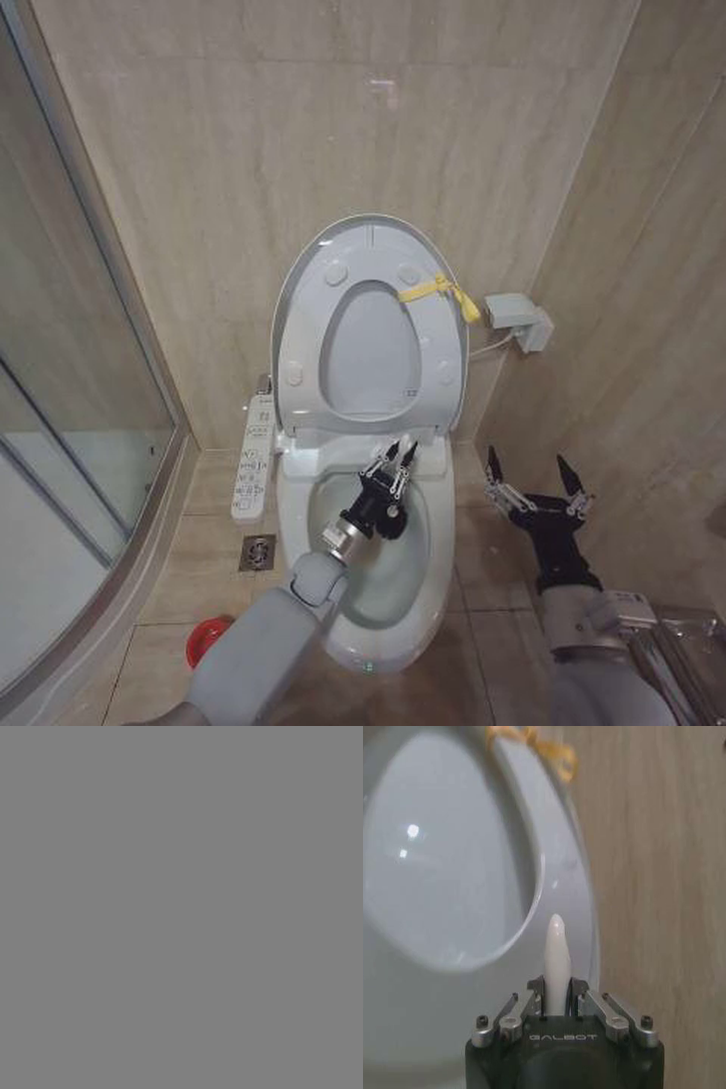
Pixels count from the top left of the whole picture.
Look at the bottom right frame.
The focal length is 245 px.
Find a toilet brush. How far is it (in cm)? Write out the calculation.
Location: (556, 956)
Edges: (545, 964), (570, 964)
Span in pixels = 570 - 545 = 25 px
True span: about 2.0 cm
Depth = focal length * true span / span in pixels = 245 * 2.0 / 25 = 19.6 cm
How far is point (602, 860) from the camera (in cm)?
77.9
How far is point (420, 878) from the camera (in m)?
0.27
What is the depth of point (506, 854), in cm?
34.9
